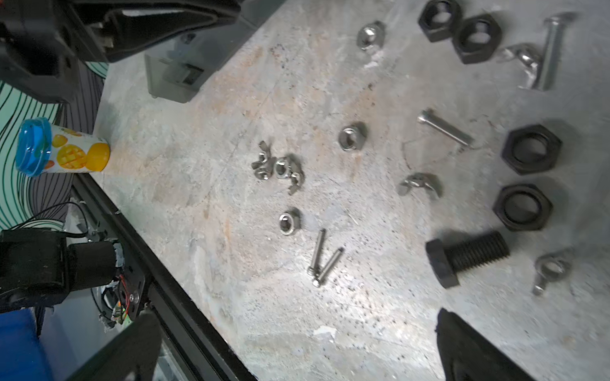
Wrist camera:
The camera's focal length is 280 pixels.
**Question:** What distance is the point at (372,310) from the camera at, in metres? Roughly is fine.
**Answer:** 0.21 meters

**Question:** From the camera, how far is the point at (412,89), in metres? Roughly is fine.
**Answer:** 0.20 meters

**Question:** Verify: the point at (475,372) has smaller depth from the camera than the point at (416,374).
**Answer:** Yes

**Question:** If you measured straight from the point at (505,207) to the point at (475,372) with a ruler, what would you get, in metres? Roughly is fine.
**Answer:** 0.12 meters

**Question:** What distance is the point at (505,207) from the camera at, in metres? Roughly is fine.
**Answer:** 0.17 meters

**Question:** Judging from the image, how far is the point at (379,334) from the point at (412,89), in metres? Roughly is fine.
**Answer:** 0.17 meters

